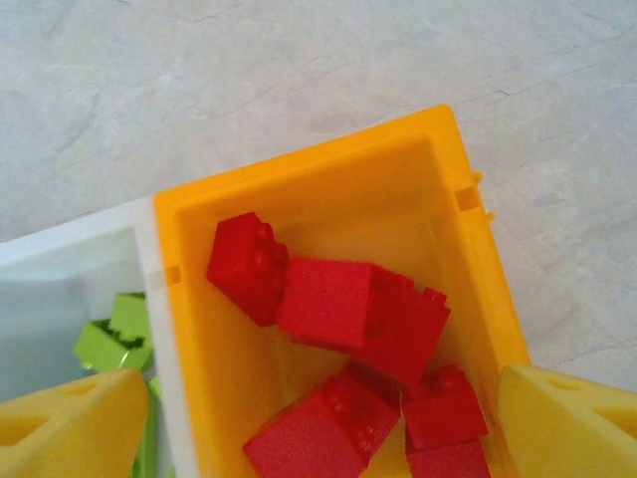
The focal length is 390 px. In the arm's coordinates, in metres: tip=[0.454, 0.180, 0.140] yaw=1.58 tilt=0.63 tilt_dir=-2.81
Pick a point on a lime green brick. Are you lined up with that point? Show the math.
Lime green brick: at (98, 349)
Going straight down, the gripper lands at: (354, 351)
Error right in the picture ≈ -0.143 m
Error up in the picture ≈ -0.006 m
Picture right, in the arm's axes = (cos(yaw), sin(yaw)) = (cos(1.58), sin(1.58)) = (-0.009, 1.000)
Picture up, in the arm's axes = (-sin(yaw), cos(yaw)) = (-1.000, -0.009)
Move = error right × picture right + error up × picture up = -0.143 × (-0.009, 1.000) + (-0.006) × (-1.000, -0.009) = (0.007, -0.143) m
Target = tip + move = (0.454, 0.180) + (0.007, -0.143) = (0.461, 0.037) m
Length of the move = √(0.007² + (-0.143)²) = 0.143 m
Lined up (within 0.02 m)? 0.143 ≥ 0.02, so no
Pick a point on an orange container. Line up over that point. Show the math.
Orange container: at (385, 194)
Going straight down, the gripper lands at: (354, 351)
Error right in the picture ≈ 0.012 m
Error up in the picture ≈ 0.072 m
Picture right, in the arm's axes = (cos(yaw), sin(yaw)) = (cos(1.58), sin(1.58)) = (-0.009, 1.000)
Picture up, in the arm's axes = (-sin(yaw), cos(yaw)) = (-1.000, -0.009)
Move = error right × picture right + error up × picture up = 0.012 × (-0.009, 1.000) + 0.072 × (-1.000, -0.009) = (-0.072, 0.011) m
Target = tip + move = (0.454, 0.180) + (-0.072, 0.011) = (0.382, 0.191) m
Length of the move = √((-0.072)² + 0.011²) = 0.073 m
Lined up already (within 0.02 m)? 0.073 ≥ 0.02, so no
